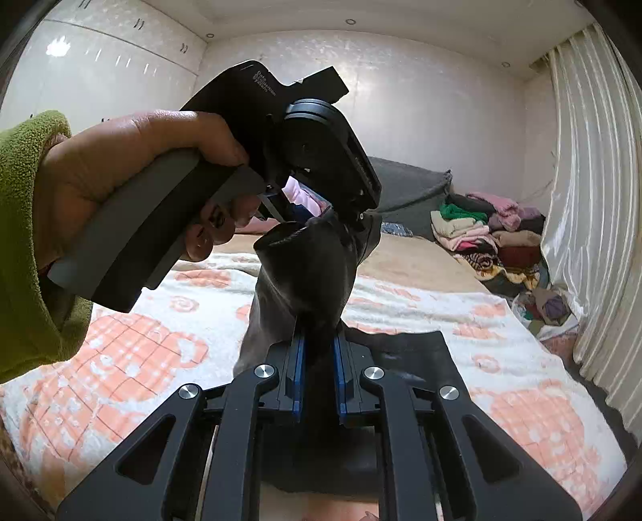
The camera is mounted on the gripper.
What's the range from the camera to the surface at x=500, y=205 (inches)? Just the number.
54
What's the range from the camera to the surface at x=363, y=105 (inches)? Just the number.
79
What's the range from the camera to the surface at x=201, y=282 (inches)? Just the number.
20
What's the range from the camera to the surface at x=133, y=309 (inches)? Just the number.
14
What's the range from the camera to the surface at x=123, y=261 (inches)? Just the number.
3
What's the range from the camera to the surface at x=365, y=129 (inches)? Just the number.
81
